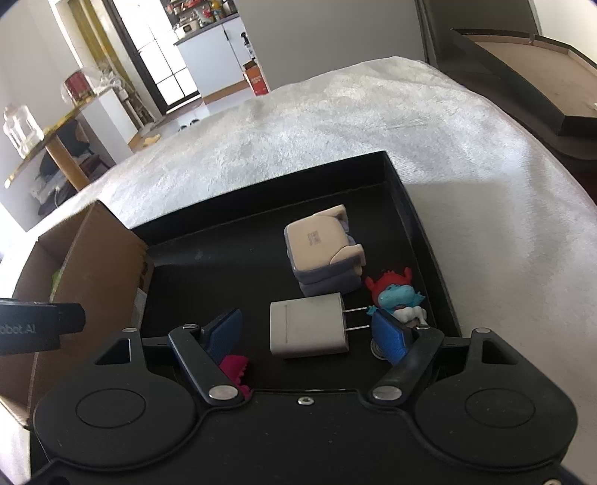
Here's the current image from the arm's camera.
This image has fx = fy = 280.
**Question:** Work out how much farther the spot at pixel <341, 10> lies from the camera than the spot at pixel <397, 134> does. Measure in centimetres.
**Answer:** 73.0

**Question:** Which sits further from the lens, the spot at pixel <500, 78> or the spot at pixel <401, 289>?
**Answer:** spot at pixel <500, 78>

**Question:** Under 20 centimeters from the camera, the spot at pixel <200, 342>?
**Answer:** yes

**Question:** Distance from camera: which is greater, the spot at pixel <80, 358> or the spot at pixel <480, 143>?
**Answer:** spot at pixel <480, 143>

**Question:** how far is it the spot at pixel <80, 358> to the spot at pixel <341, 10>
Measure in centimetres.
**Answer:** 160.0

**Question:** How far is the spot at pixel <397, 134> from the spot at pixel <401, 289>, in centimetres?
**Answer:** 22.3

